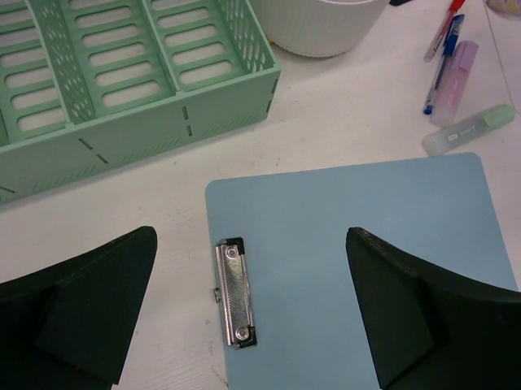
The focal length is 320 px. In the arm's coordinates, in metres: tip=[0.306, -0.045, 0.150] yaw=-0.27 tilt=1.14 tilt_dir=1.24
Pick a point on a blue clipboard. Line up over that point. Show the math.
Blue clipboard: pixel (429, 206)
Going straight down, the gripper lands at: (237, 257)
Gap right in the picture ≈ 0.203 m
Gap up in the picture ≈ 0.054 m
Picture right, in the arm's axes = (cos(yaw), sin(yaw)) = (cos(-0.27), sin(-0.27)) = (0.964, -0.267)
Picture up, in the arm's axes = (-sin(yaw), cos(yaw)) = (0.267, 0.964)
Move = gap right × picture right + gap up × picture up = 0.203 × (0.964, -0.267) + 0.054 × (0.267, 0.964) = (0.210, -0.002) m
Goal = tip + move = (0.306, -0.045) + (0.210, -0.002) = (0.516, -0.047) m
Length of the move = √(0.210² + (-0.002)²) = 0.210 m
Lined up before the move (within 0.02 m)? 0.210 ≥ 0.02, so no
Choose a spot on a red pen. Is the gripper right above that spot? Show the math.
Red pen: pixel (429, 54)
Going straight down, the gripper lands at: (237, 257)
Gap right in the picture ≈ 0.225 m
Gap up in the picture ≈ 0.238 m
Picture right, in the arm's axes = (cos(yaw), sin(yaw)) = (cos(-0.27), sin(-0.27)) = (0.964, -0.267)
Picture up, in the arm's axes = (-sin(yaw), cos(yaw)) = (0.267, 0.964)
Move = gap right × picture right + gap up × picture up = 0.225 × (0.964, -0.267) + 0.238 × (0.267, 0.964) = (0.280, 0.169) m
Goal = tip + move = (0.306, -0.045) + (0.280, 0.169) = (0.586, 0.124) m
Length of the move = √(0.280² + 0.169²) = 0.327 m
Lined up (within 0.02 m)? 0.327 ≥ 0.02, so no
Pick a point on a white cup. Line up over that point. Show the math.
White cup: pixel (306, 28)
Going straight down, the gripper lands at: (237, 257)
Gap right in the picture ≈ 0.058 m
Gap up in the picture ≈ 0.206 m
Picture right, in the arm's axes = (cos(yaw), sin(yaw)) = (cos(-0.27), sin(-0.27)) = (0.964, -0.267)
Picture up, in the arm's axes = (-sin(yaw), cos(yaw)) = (0.267, 0.964)
Move = gap right × picture right + gap up × picture up = 0.058 × (0.964, -0.267) + 0.206 × (0.267, 0.964) = (0.111, 0.183) m
Goal = tip + move = (0.306, -0.045) + (0.111, 0.183) = (0.417, 0.138) m
Length of the move = √(0.111² + 0.183²) = 0.214 m
Lined up before the move (within 0.02 m)? 0.214 ≥ 0.02, so no
